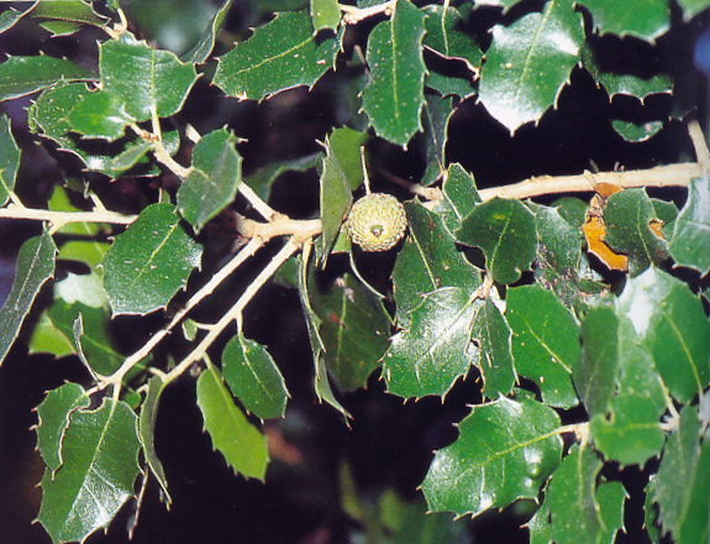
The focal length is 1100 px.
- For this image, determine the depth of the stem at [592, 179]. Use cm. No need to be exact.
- 26 centimetres
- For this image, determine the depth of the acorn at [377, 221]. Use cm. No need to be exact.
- 25 centimetres
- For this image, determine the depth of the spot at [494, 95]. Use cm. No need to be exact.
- 24 centimetres
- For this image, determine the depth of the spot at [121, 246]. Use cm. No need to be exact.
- 25 centimetres
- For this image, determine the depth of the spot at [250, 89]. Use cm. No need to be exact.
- 26 centimetres
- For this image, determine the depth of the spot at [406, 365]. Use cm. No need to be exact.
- 25 centimetres
